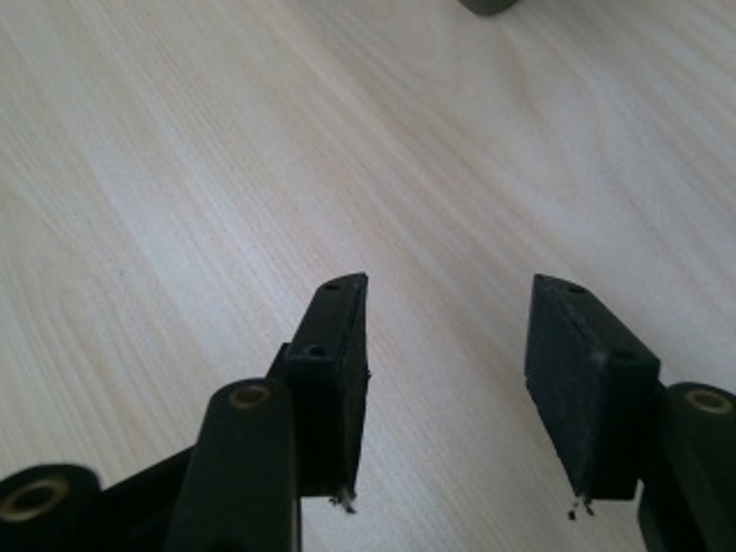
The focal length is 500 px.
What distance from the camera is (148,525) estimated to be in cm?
6.3

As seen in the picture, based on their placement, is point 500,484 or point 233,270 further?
point 233,270

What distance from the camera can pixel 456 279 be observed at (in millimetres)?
164

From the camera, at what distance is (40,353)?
0.650 feet

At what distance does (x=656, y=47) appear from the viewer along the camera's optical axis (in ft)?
0.51

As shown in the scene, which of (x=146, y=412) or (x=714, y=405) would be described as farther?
(x=146, y=412)

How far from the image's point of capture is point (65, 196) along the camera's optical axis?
0.20m

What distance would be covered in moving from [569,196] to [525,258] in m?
0.03

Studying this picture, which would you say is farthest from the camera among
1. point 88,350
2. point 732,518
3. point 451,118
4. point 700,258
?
point 88,350

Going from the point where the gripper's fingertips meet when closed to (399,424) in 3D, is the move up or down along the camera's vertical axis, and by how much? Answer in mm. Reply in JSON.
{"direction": "down", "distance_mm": 42}

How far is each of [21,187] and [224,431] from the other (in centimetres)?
19.9

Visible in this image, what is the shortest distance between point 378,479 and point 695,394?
0.379 feet

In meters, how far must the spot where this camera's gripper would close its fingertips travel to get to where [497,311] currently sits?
0.06

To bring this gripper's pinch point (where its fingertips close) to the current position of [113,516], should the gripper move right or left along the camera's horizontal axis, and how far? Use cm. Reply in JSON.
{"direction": "left", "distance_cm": 4.7}

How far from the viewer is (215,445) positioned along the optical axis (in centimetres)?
6.1

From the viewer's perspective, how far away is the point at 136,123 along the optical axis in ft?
0.66

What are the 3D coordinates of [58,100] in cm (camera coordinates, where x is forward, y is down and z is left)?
(21.2, -7.2, 12.7)

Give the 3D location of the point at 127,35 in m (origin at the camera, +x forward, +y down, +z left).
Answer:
(0.208, -0.098, 0.097)

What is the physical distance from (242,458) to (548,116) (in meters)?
0.15

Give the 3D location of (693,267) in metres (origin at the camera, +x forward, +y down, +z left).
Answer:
(0.147, -0.002, -0.100)

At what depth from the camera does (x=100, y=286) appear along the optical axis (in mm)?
196

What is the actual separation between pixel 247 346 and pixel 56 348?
0.08 metres

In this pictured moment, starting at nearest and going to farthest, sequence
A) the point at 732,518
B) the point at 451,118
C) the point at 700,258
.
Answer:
the point at 732,518 < the point at 700,258 < the point at 451,118

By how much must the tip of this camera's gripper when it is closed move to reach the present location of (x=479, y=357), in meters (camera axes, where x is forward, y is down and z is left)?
(0.047, 0.020, -0.020)

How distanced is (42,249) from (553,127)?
0.20m

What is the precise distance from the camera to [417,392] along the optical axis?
0.532ft

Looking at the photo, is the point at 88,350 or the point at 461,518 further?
the point at 88,350
